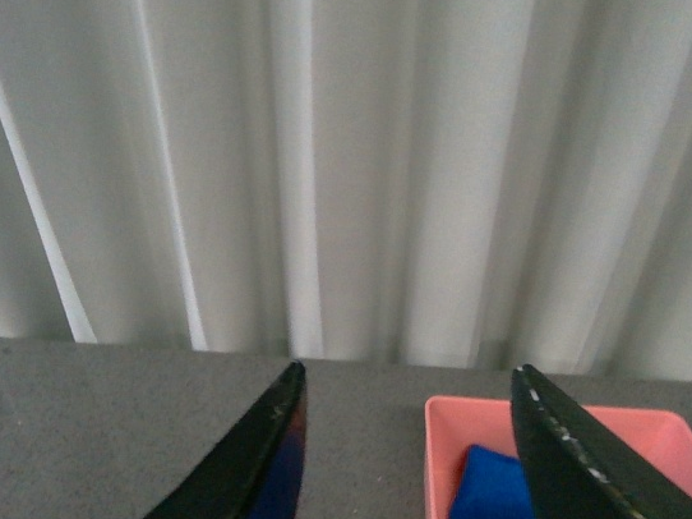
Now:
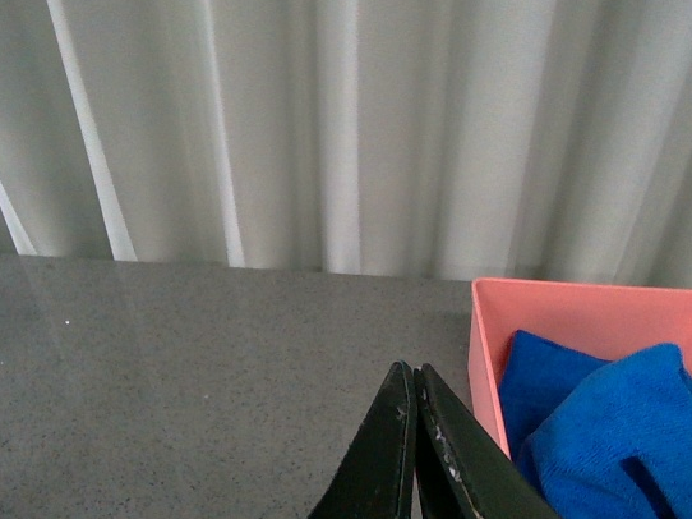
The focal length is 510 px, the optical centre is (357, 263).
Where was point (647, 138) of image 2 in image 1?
[605, 243]
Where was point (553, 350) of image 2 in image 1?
[508, 465]
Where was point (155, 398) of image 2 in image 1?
out of view
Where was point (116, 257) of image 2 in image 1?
[76, 338]
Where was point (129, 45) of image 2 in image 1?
[81, 142]
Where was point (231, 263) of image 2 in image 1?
[194, 345]
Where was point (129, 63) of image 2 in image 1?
[82, 159]
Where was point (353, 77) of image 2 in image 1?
[308, 182]
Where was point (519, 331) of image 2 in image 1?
[473, 446]
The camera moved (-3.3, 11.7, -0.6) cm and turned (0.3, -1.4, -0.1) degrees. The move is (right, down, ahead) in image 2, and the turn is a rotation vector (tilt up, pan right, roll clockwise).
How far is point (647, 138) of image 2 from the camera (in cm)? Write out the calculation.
In image 1: (605, 243)
Lens distortion: small
Without the rotation = (605, 243) rotated by (-0.3, 1.4, 0.1) degrees = (621, 246)
Shift in y = 246 - 138 = 108 px
Pixels from centre = 246 - 263 = -17 px
Depth = (focal length · move down - pixels from centre · move ahead) / shift = (510 · 11.7 - (-17) · (-0.6)) / 108 = (5967 - 10.2) / 108 = 5956.8 / 108 = 55.2 cm
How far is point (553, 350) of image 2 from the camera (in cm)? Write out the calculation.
In image 1: (508, 465)
Lens distortion: small
Without the rotation = (508, 465) rotated by (-0.3, 1.4, 0.1) degrees = (522, 470)
Shift in y = 470 - 350 = 120 px
Pixels from centre = 470 - 263 = 207 px
Depth = (focal length · move down - pixels from centre · move ahead) / shift = (510 · 11.7 - 207 · (-0.6)) / 120 = (5967 - (-124.2)) / 120 = 6091.2 / 120 = 50.8 cm
